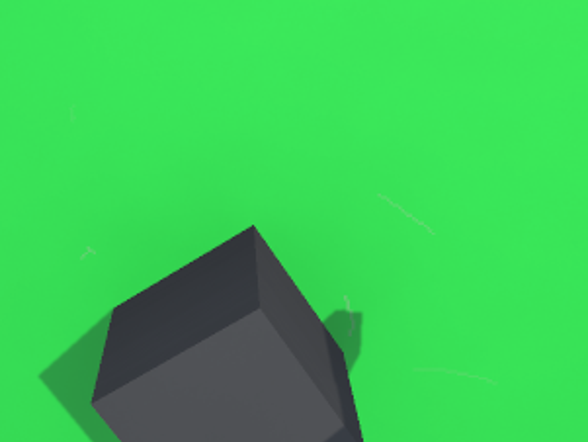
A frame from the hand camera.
Taking depth into account, what's the distance between the block at 227,386 and the spot at 59,392?
The block at 227,386 and the spot at 59,392 sit about 5.8 centimeters from each other.
Estimate how far from the lens the block at 227,386 is.
Along the camera's viewing axis, the block at 227,386 is 16.3 centimeters out.
Where along the depth axis is the spot at 59,392, counting from the camera?
The camera is separated from the spot at 59,392 by 20.3 centimeters.
What's the distance to the spot at 8,44 from the camera position?
The camera sees the spot at 8,44 at a depth of 17.2 centimeters.
Could you check if the spot at 493,212 is closer to the camera than 40 centimeters? Yes or no?
Yes.
How far does the camera sit from the spot at 12,374?
The z-distance from the camera to the spot at 12,374 is 20.1 centimeters.
